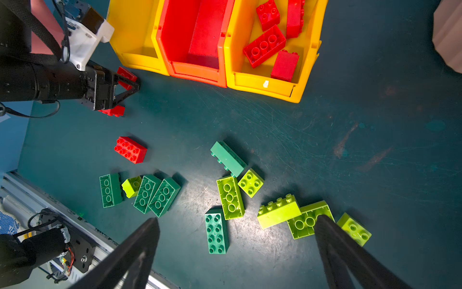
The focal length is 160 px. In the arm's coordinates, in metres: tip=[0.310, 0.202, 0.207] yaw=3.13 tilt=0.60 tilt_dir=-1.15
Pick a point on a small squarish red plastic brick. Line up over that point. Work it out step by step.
Small squarish red plastic brick: pixel (127, 147)
Where the gripper would land: (263, 181)
Gap right in the picture ≈ -0.278 m
Gap up in the picture ≈ 0.052 m
Picture right, in the arm's axes = (cos(yaw), sin(yaw)) = (cos(3.13), sin(3.13)) = (-1.000, 0.012)
Picture up, in the arm's axes = (-sin(yaw), cos(yaw)) = (-0.012, -1.000)
Move = gap right * picture right + gap up * picture up = -0.278 * (-1.000, 0.012) + 0.052 * (-0.012, -1.000) = (0.277, -0.055) m
Target = tip + move = (0.310, 0.202) + (0.277, -0.055) = (0.587, 0.147) m
Length of the move = sqrt(0.277^2 + (-0.055)^2) = 0.282 m
Already lined up (within 0.02 m)? 0.282 >= 0.02, so no
